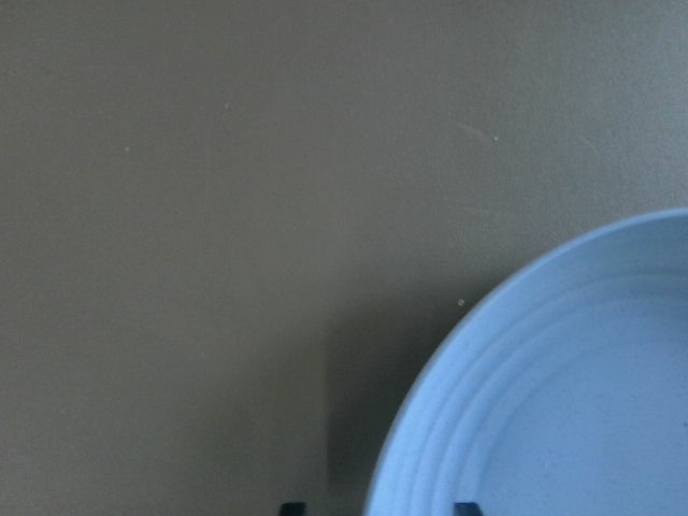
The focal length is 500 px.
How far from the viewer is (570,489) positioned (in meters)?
0.176

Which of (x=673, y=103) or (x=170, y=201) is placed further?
(x=673, y=103)

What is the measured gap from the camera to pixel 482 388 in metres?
0.167

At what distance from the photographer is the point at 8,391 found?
159mm

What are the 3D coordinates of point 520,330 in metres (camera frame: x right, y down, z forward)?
(0.059, 0.023, 0.167)

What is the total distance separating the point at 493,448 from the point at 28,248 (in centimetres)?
16.7

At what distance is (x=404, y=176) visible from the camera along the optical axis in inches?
6.86

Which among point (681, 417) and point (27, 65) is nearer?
point (27, 65)

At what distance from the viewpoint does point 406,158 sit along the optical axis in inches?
6.86

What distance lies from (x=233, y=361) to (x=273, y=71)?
9.9 cm

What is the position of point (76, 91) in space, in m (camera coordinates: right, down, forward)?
(-0.086, -0.055, 0.161)

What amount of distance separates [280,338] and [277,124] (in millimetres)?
72

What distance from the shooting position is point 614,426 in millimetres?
178

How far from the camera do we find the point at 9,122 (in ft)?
0.521

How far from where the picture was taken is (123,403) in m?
0.163

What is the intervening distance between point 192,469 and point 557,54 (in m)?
0.193

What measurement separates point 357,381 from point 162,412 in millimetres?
65

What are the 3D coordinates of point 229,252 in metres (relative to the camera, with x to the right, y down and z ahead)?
(-0.038, -0.003, 0.167)

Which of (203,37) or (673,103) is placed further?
(673,103)

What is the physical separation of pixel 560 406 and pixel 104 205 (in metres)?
0.169

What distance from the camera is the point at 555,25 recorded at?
0.181 metres
